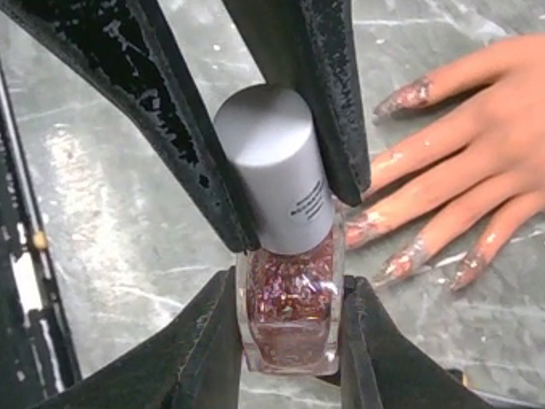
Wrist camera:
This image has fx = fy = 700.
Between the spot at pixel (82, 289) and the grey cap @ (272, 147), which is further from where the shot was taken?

Probably the spot at pixel (82, 289).

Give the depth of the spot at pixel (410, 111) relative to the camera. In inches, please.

The depth is 14.6 in.

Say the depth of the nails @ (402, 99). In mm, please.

I'd say 357 mm.

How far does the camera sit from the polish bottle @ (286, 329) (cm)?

Its depth is about 13.3 cm.

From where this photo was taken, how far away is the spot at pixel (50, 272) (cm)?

It's roughly 38.0 cm from the lens.

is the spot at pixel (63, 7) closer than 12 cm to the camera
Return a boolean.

True

